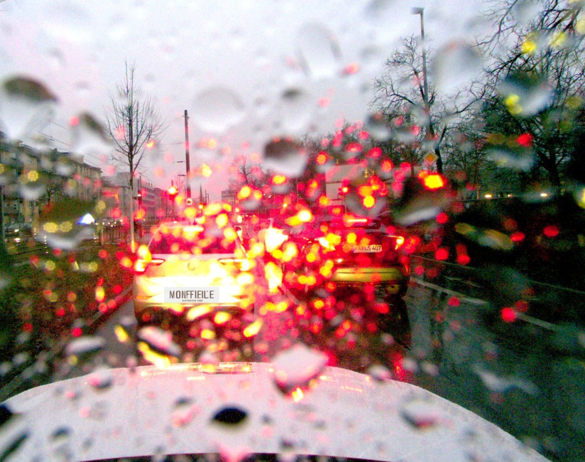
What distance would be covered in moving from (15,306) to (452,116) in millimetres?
16841

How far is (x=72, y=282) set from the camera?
25.6 ft

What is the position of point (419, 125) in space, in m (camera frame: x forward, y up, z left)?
(15.07, 3.72, -4.30)

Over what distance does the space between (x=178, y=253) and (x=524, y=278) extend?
7748 mm

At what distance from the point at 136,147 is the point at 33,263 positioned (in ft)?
18.3

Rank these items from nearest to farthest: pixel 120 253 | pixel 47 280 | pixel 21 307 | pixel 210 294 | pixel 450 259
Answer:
1. pixel 210 294
2. pixel 21 307
3. pixel 47 280
4. pixel 450 259
5. pixel 120 253

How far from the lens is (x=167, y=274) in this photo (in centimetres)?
504

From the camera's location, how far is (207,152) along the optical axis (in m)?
30.8

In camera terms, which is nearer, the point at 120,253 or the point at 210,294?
the point at 210,294

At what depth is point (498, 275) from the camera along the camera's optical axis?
1033 cm

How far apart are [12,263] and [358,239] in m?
11.4

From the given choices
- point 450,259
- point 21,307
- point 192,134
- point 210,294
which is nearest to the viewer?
point 210,294

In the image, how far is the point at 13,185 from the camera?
200ft

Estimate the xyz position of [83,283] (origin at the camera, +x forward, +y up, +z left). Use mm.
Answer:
(7824, -1115, 4490)

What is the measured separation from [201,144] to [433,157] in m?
20.1

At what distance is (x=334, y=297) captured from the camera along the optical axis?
7.02 m

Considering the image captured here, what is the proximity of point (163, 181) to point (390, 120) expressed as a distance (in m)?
18.7

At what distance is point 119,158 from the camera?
13343 mm

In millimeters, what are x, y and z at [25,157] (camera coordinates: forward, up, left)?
(64554, 13269, 49263)

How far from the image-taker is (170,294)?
198 inches

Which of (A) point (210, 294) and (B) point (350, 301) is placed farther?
(B) point (350, 301)

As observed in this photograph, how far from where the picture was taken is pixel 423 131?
15050mm

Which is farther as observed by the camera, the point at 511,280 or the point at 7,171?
the point at 7,171
